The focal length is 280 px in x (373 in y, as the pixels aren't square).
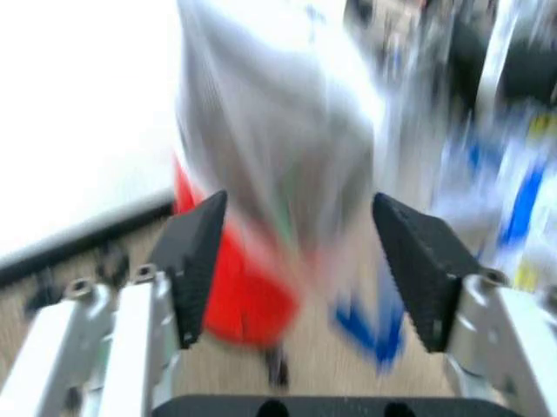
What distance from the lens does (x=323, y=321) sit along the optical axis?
1.838 ft

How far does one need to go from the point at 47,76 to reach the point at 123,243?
0.270 meters

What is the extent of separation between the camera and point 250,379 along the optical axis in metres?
0.477

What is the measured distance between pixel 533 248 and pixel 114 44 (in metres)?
0.867

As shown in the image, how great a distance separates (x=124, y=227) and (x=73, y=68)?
9.76 inches

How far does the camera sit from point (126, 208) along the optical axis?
545 mm

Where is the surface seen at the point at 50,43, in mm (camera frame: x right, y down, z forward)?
(-286, -158, 354)

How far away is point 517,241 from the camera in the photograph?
616 mm

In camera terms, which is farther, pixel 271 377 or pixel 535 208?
pixel 535 208

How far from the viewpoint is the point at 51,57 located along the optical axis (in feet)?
1.186

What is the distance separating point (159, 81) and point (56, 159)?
0.586 ft

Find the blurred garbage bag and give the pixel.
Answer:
[271,130]

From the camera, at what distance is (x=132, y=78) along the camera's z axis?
0.435m

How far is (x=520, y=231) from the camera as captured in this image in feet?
1.992

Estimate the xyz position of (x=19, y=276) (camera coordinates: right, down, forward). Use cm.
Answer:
(-43.4, 8.4, 47.4)

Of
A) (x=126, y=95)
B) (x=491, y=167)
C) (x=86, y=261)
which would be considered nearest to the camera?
(x=126, y=95)

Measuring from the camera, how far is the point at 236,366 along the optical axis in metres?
0.486

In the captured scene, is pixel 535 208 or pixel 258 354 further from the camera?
pixel 535 208
